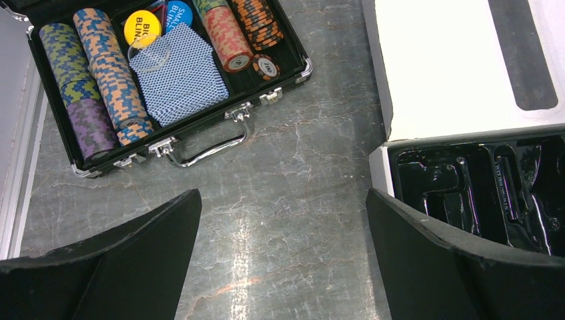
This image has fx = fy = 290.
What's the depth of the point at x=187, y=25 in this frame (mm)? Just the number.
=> 363
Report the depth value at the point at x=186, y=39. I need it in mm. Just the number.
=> 357
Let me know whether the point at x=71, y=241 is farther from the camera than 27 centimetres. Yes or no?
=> Yes.
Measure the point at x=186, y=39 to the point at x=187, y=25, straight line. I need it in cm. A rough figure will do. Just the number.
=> 2
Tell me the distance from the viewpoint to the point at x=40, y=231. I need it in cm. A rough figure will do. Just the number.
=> 35
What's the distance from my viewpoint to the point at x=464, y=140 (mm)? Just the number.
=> 304
